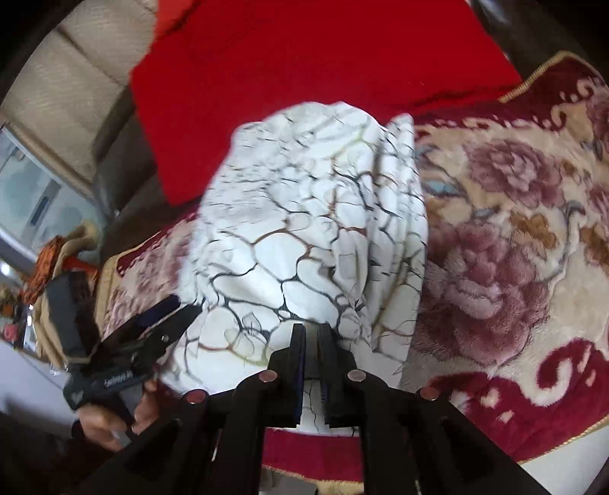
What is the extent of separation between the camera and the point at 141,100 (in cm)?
41.1

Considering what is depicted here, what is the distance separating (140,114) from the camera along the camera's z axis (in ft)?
1.42

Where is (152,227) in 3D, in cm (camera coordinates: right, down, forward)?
(-50.9, -13.2, 63.9)

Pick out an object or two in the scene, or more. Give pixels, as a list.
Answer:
- floral blanket [514, 247]

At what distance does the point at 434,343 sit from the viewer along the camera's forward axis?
149 mm

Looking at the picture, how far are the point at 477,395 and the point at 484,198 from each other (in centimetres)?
16.7

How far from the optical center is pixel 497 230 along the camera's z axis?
0.484ft

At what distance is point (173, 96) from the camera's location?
15.76 inches

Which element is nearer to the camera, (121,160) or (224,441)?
(224,441)

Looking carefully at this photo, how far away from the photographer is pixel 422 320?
161 mm

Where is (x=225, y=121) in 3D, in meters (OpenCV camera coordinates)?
(-0.178, -0.313, 0.410)

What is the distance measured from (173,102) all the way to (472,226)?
0.66 meters

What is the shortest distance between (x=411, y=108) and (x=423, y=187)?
0.20 metres

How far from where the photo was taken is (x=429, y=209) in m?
0.19

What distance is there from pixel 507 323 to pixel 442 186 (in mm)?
143

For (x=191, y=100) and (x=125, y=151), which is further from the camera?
(x=125, y=151)

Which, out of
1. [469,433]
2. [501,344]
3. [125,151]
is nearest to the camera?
[469,433]

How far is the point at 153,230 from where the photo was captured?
2.108ft
